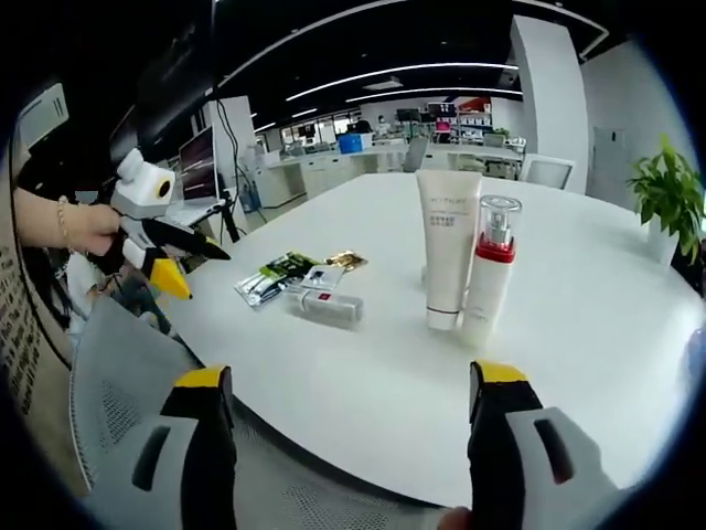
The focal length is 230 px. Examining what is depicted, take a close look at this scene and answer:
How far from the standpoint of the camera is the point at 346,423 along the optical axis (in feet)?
0.603

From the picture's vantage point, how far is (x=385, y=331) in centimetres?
28.1

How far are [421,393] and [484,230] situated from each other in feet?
0.546

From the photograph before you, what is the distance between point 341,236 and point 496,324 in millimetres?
390

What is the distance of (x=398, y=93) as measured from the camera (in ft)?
14.756

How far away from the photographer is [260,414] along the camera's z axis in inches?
7.75

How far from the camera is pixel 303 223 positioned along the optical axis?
0.671m

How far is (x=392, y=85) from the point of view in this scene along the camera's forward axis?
14.036 feet

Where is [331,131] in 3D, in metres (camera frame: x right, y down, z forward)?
(-0.473, -3.232, 4.985)

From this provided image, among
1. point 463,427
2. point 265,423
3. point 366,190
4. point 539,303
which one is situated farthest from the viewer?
point 366,190

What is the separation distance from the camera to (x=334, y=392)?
0.712 feet

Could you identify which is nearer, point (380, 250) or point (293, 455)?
point (293, 455)

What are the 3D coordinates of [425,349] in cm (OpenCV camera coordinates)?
(8.5, 9.7, 24.5)

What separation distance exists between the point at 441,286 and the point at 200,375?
22.5 centimetres

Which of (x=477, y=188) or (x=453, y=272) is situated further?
(x=453, y=272)

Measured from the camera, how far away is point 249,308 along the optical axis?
36.3 cm

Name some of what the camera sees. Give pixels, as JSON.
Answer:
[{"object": "table", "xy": [574, 331]}]

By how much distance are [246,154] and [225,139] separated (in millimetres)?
685
